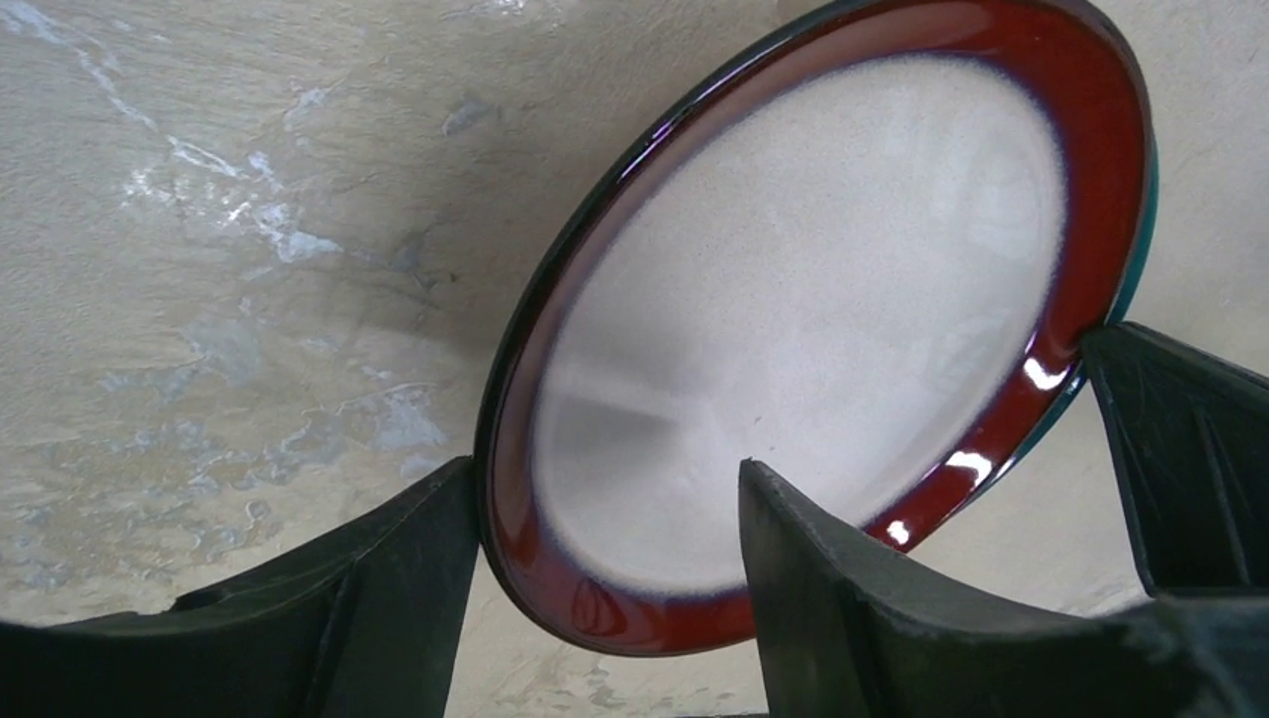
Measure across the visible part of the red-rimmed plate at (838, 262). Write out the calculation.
True size ≈ 19.4 cm
Edges: (504, 587), (1121, 38)
Apparent size = sqrt((1121 - 504)^2 + (587 - 38)^2) = 826 px
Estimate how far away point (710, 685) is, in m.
0.325
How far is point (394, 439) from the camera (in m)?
0.185
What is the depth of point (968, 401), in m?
0.228
